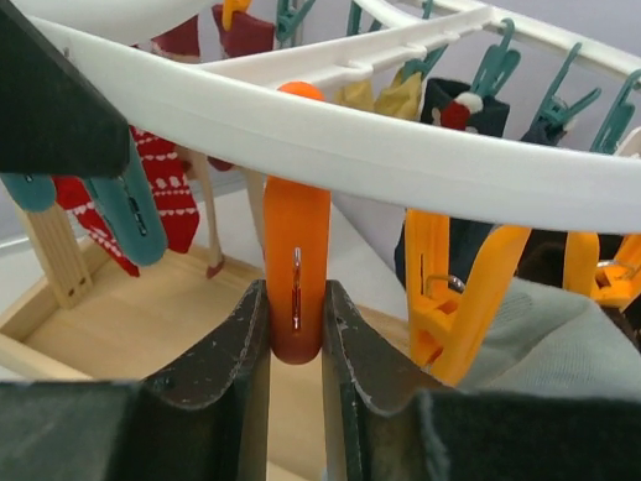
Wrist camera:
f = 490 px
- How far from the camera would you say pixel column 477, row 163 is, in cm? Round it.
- Approximately 9 centimetres.
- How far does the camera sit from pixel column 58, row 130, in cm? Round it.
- Pixel column 58, row 130 sits about 9 centimetres away.
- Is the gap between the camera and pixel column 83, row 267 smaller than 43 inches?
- yes
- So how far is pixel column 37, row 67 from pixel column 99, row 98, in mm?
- It comes to 12 millimetres.
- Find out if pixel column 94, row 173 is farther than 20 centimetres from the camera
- no
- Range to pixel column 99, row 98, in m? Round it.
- It's 0.09 metres away.
